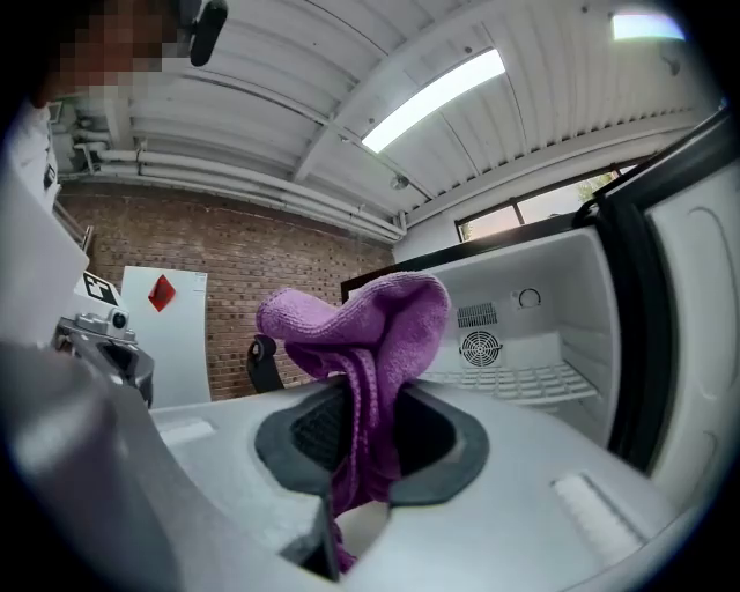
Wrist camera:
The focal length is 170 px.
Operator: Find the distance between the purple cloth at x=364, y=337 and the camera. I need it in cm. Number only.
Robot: 8.4
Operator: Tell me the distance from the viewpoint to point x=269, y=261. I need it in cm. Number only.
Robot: 146.6
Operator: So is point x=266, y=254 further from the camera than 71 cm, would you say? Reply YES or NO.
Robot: YES
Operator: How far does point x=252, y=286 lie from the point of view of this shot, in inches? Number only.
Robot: 52.3
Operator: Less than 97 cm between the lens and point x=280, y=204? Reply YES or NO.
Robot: NO
